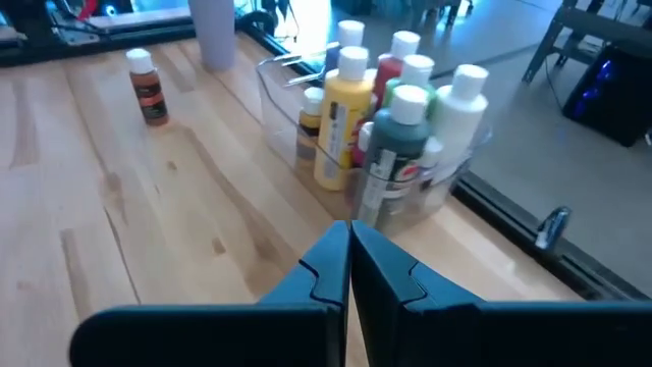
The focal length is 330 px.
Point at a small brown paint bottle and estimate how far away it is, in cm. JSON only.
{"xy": [144, 72], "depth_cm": 41.6}
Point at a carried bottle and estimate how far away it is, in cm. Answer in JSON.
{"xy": [347, 86], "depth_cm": 31.6}
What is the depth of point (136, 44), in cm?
63.8
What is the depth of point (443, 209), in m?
0.40
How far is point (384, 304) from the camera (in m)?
0.07
